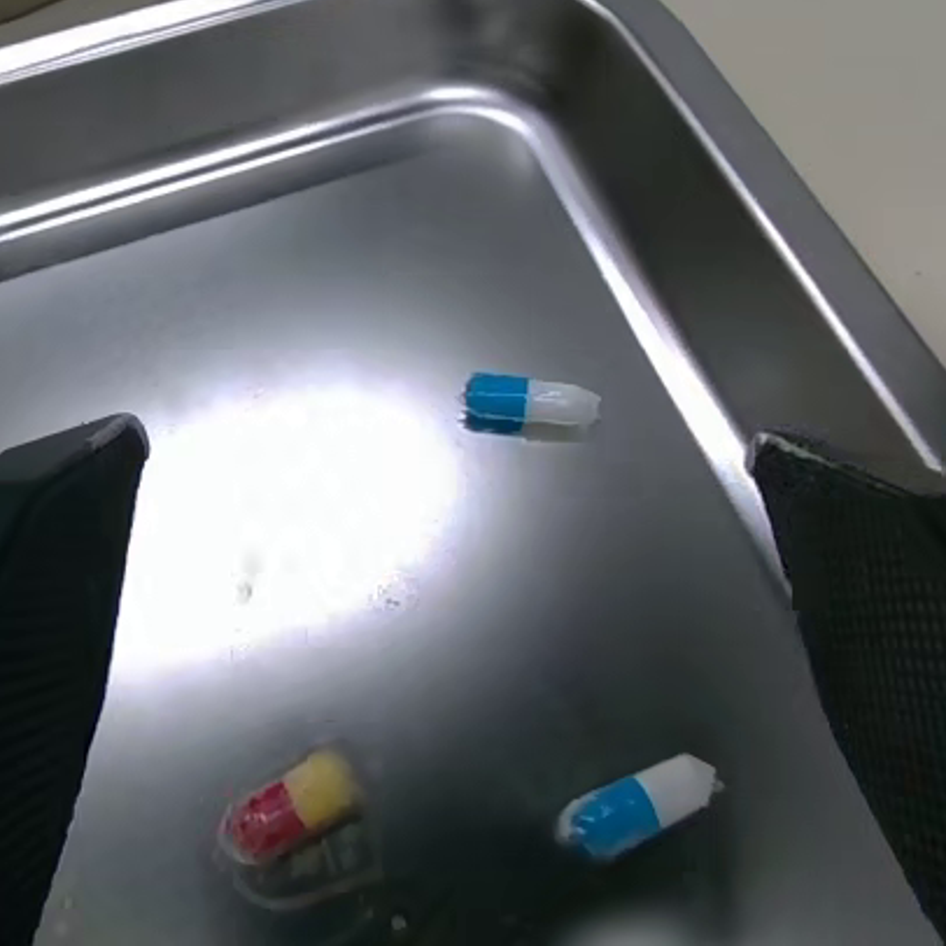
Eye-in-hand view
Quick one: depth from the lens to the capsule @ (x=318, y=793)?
That's 0.14m.

